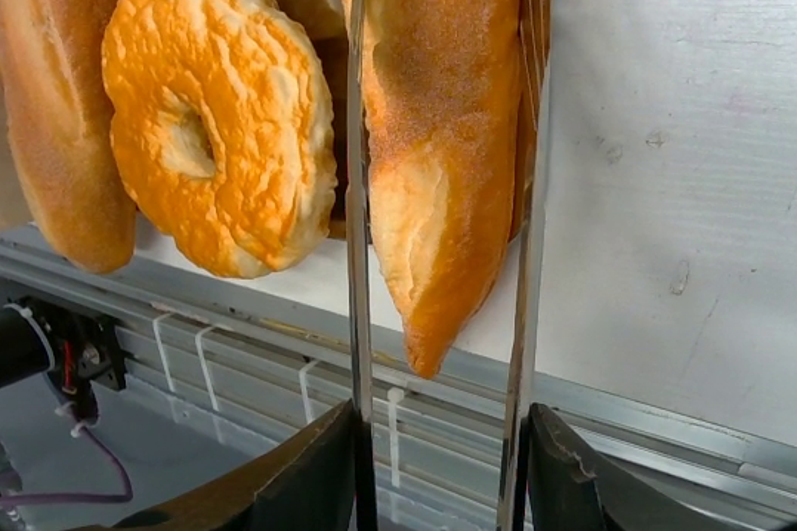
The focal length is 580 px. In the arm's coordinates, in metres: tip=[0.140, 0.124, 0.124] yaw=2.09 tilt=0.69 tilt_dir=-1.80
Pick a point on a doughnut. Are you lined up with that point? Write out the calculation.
Doughnut: at (218, 117)
Spot straight below the gripper: (596, 287)
Gap right in the image ~ -0.162 m
Gap up in the image ~ 0.061 m
Image right, in the arm's axes = (cos(yaw), sin(yaw)) = (cos(2.09), sin(2.09)) = (-0.496, 0.868)
Image up, in the arm's axes = (-sin(yaw), cos(yaw)) = (-0.868, -0.496)
Move = gap right * image right + gap up * image up = -0.162 * (-0.496, 0.868) + 0.061 * (-0.868, -0.496) = (0.027, -0.171) m
Target = tip + move = (0.140, 0.124) + (0.027, -0.171) = (0.167, -0.047) m
Distance to move = sqrt(0.027**2 + (-0.171)**2) = 0.173 m
Lined up (within 0.02 m)? 0.173 >= 0.02, so no
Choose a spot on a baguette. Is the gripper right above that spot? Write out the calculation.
Baguette: at (439, 148)
Spot straight below the gripper: (596, 287)
Gap right in the image ~ -0.044 m
Gap up in the image ~ 0.055 m
Image right, in the arm's axes = (cos(yaw), sin(yaw)) = (cos(2.09), sin(2.09)) = (-0.496, 0.868)
Image up, in the arm's axes = (-sin(yaw), cos(yaw)) = (-0.868, -0.496)
Move = gap right * image right + gap up * image up = -0.044 * (-0.496, 0.868) + 0.055 * (-0.868, -0.496) = (-0.026, -0.065) m
Target = tip + move = (0.140, 0.124) + (-0.026, -0.065) = (0.114, 0.059) m
Distance to move = sqrt((-0.026)**2 + (-0.065)**2) = 0.070 m
Lined up (within 0.02 m)? 0.070 >= 0.02, so no
